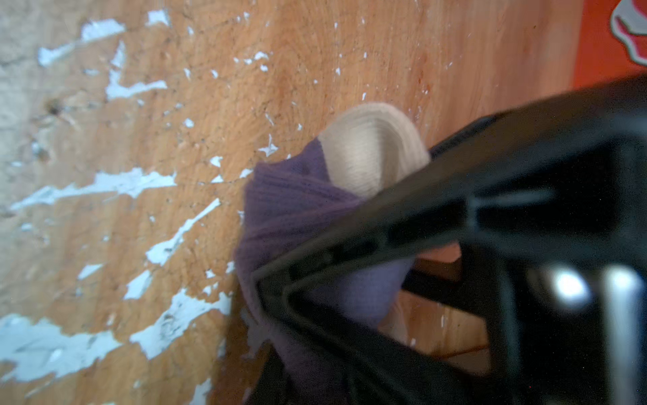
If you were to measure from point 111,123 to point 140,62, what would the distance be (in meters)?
0.020

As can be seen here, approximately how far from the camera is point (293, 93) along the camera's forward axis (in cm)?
10.4

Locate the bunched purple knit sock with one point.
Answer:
(290, 203)

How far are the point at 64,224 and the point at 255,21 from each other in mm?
93

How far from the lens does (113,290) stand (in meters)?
0.073

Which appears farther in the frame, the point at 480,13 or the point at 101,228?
the point at 480,13

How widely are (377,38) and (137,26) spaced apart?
0.381 ft

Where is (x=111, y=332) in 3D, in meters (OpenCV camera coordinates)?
(-0.066, 0.041, 0.073)

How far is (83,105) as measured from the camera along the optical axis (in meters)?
0.067

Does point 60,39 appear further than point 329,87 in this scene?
No

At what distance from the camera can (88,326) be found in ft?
0.230

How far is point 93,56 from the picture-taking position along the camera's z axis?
0.067 m

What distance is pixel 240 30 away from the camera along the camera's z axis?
3.53 inches

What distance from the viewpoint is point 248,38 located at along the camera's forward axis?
9.2cm

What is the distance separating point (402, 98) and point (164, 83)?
13.1 centimetres

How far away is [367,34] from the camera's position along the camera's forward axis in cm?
12.8

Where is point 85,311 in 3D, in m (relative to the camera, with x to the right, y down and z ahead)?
(-0.071, 0.033, 0.070)
